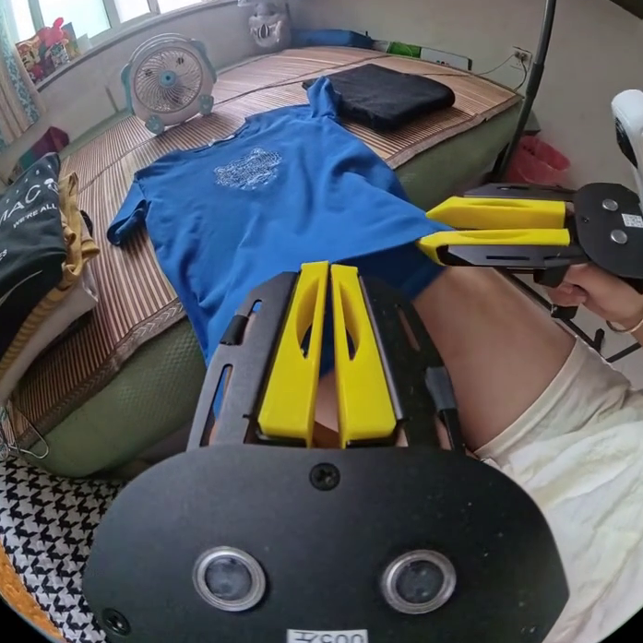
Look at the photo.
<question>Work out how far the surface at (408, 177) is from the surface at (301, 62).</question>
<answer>1356 millimeters.</answer>
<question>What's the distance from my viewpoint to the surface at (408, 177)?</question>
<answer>538 millimeters.</answer>
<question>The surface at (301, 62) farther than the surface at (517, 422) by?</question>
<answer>812 millimeters.</answer>
